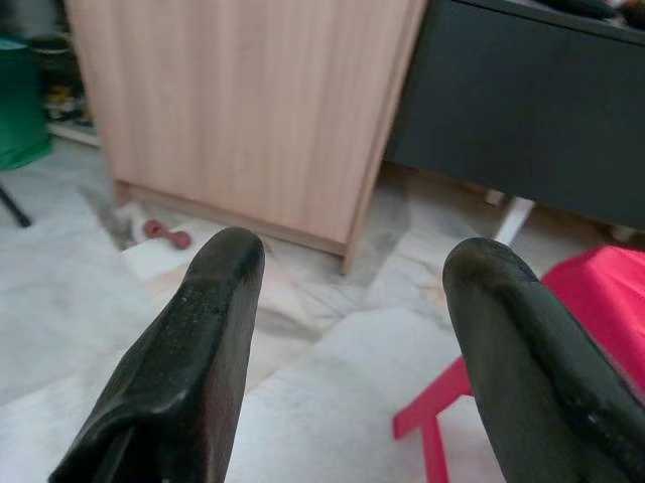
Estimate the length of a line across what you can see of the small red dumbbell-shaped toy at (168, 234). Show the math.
Physical size ≈ 11.2 cm
Edges: (144, 225), (190, 243)
Size in pixels = √((190 - 144)² + (243 - 225)²) = 49 px
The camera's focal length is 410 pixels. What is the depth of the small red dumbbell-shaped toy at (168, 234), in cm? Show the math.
Depth = focal length × physical size / size in pixels = 410 × 11.2 / 49 = 93.7 cm
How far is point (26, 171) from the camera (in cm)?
99.0
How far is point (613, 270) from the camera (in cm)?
34.6
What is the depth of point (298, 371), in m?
0.72
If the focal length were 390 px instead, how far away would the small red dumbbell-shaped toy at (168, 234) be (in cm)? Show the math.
Depth = focal length × physical size / size in pixels = 390 × 11.2 / 49 = 89.1 cm
